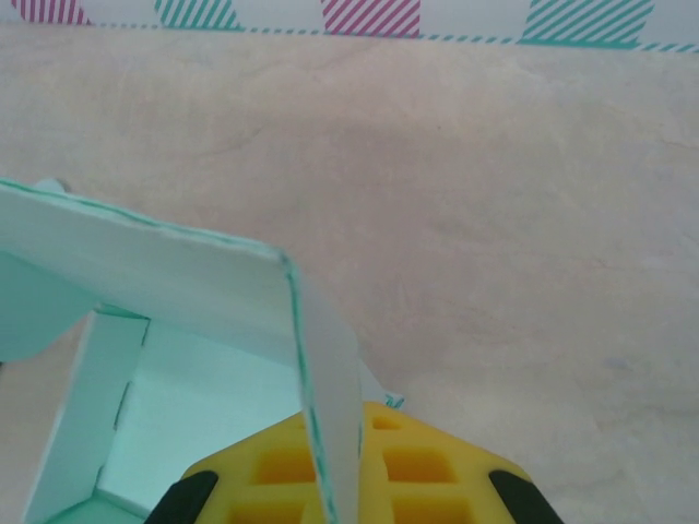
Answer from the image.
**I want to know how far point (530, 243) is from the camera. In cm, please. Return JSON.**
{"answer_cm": 26.5}

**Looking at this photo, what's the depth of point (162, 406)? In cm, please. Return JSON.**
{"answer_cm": 22.0}

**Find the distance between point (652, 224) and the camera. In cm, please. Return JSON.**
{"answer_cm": 26.0}

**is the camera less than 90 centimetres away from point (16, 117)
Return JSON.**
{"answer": true}

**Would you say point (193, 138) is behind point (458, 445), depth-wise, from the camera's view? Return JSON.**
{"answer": true}

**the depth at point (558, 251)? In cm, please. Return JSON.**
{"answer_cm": 26.0}

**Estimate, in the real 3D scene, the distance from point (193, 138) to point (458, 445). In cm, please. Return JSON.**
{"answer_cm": 33.3}

